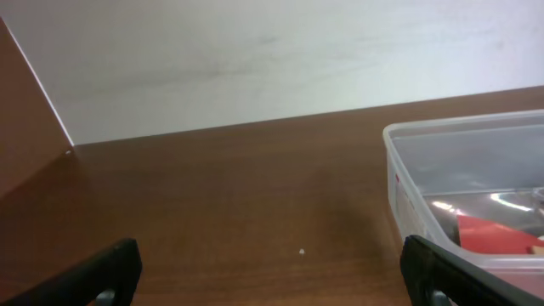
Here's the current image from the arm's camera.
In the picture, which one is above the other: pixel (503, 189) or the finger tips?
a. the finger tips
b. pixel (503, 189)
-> b.
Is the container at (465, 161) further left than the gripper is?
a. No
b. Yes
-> a.
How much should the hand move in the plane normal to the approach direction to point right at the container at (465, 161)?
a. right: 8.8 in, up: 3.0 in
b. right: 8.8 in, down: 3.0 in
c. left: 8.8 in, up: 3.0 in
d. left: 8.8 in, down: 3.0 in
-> b.
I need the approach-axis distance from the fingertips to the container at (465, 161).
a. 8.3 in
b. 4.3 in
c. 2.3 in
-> a.
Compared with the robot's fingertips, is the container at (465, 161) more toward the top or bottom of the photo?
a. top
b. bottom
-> a.
